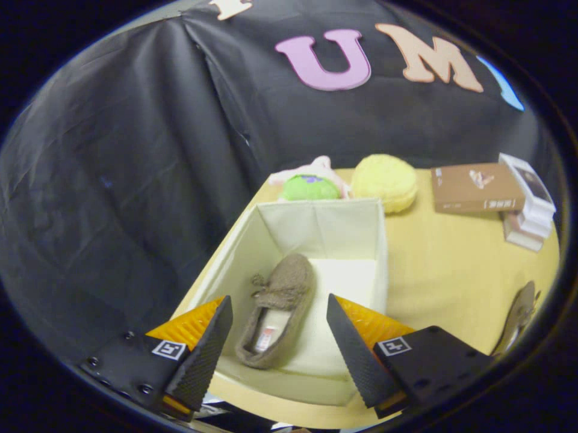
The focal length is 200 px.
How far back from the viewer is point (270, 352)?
0.639 feet

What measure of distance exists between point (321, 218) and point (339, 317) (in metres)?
0.189

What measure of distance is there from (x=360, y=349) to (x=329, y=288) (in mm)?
246

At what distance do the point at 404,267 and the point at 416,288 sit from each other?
2.09 inches

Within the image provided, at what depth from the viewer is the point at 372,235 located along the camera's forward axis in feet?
0.931

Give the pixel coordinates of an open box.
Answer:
(383,253)

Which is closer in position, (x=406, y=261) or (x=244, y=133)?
(x=406, y=261)

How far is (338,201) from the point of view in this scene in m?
0.258

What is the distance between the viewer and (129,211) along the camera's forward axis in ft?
1.511

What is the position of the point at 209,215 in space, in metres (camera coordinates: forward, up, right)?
(0.669, 0.006, -0.286)

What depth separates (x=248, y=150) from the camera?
30.31 inches

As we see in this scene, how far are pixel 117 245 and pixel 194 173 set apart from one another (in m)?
0.380

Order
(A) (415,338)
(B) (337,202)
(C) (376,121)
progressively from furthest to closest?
(C) (376,121) > (B) (337,202) > (A) (415,338)

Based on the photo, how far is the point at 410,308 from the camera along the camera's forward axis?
10.04 inches

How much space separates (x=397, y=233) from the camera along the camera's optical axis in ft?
1.236

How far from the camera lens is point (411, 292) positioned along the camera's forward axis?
275 mm

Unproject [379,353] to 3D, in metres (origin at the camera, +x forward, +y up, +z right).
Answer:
(0.060, -0.070, 0.042)

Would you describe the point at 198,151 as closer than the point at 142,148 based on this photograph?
No
